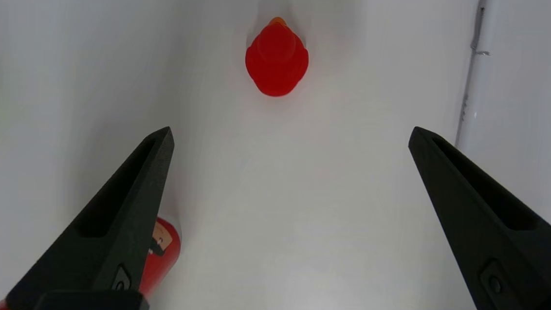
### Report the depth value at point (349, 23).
245 millimeters

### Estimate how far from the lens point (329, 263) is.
267 millimeters

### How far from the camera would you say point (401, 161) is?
255 millimeters

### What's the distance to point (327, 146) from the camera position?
256 millimeters

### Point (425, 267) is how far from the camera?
263 millimeters

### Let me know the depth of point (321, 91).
252 millimeters

